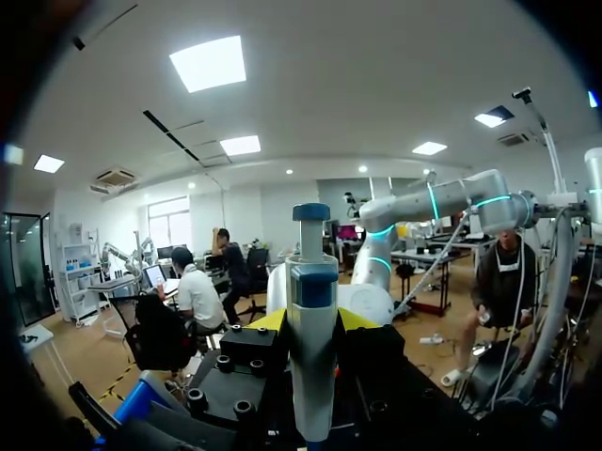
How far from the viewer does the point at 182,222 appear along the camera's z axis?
474.6 cm

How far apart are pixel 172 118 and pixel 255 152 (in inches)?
70.30

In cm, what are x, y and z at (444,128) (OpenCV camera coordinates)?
(223.6, -179.7, 243.4)

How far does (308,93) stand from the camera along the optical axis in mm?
1784

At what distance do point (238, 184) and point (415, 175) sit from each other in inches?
208.00

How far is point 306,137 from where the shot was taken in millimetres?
2961

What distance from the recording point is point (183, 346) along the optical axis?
94.2 centimetres

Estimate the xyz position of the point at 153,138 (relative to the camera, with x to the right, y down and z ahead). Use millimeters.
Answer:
(-2088, -1289, 1799)

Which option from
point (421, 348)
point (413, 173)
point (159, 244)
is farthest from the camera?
point (413, 173)

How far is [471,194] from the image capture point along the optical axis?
0.422 meters

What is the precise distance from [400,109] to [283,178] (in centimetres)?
345.6

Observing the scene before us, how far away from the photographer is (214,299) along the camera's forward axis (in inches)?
63.71

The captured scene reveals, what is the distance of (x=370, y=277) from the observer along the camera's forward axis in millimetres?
434

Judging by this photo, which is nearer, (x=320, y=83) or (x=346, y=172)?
(x=320, y=83)

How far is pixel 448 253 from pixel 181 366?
271.9cm

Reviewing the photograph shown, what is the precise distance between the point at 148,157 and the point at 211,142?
114.0 centimetres

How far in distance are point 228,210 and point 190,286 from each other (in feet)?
12.462

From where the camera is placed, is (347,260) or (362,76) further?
(347,260)

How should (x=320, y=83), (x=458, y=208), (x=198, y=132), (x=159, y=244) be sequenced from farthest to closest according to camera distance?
(x=159, y=244) > (x=198, y=132) > (x=320, y=83) > (x=458, y=208)

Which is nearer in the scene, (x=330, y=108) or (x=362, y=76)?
(x=362, y=76)

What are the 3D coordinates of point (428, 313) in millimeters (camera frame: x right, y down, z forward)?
(1470, 978, 2051)

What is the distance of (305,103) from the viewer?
78.43 inches

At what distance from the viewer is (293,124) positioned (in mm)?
2484
